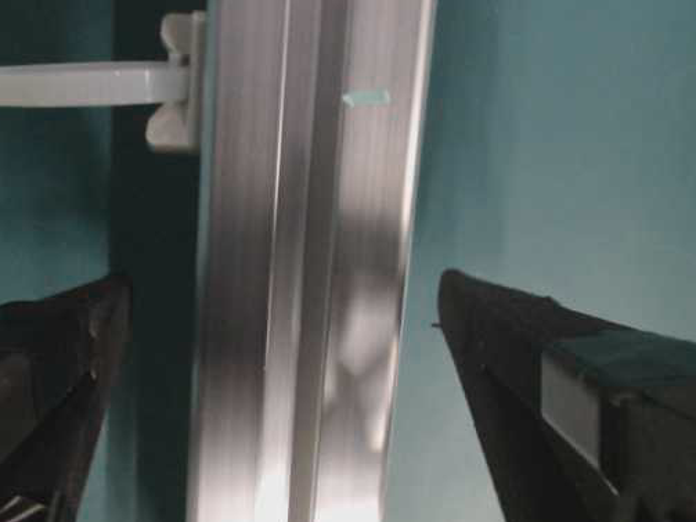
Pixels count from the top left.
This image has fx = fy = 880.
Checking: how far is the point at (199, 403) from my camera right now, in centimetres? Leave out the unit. 12.6
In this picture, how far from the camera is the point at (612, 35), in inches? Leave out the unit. 6.9
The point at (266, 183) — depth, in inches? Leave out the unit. 4.7
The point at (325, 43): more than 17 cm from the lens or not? No
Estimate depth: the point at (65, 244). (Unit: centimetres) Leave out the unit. 17.5
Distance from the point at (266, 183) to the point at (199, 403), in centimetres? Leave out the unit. 3.3
